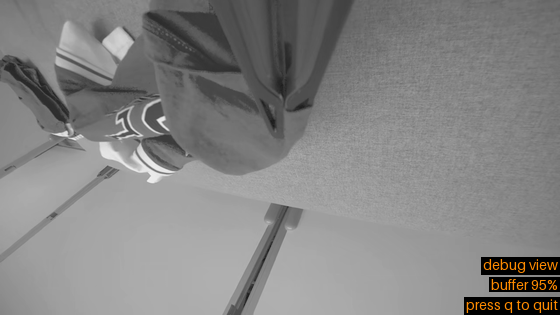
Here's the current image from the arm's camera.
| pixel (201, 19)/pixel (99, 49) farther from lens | pixel (99, 49) |
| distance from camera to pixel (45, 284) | 63.3 centimeters |
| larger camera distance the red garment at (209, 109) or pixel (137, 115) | pixel (137, 115) |
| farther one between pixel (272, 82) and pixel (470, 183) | pixel (470, 183) |
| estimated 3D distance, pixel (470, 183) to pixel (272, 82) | 22.7 centimeters |
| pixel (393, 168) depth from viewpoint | 21.9 centimeters |
